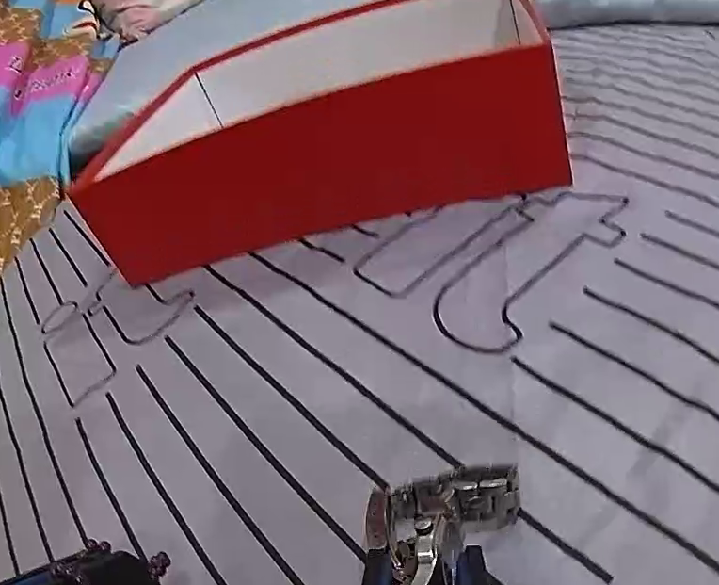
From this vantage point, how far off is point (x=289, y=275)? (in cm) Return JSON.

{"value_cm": 25.5}

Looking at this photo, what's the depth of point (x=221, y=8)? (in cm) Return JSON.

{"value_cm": 80.4}

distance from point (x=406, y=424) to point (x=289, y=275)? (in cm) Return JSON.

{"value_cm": 10.4}

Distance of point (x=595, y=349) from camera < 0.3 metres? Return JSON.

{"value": true}

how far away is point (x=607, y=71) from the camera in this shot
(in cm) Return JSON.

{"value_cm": 31.9}

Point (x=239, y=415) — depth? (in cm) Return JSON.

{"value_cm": 20.3}

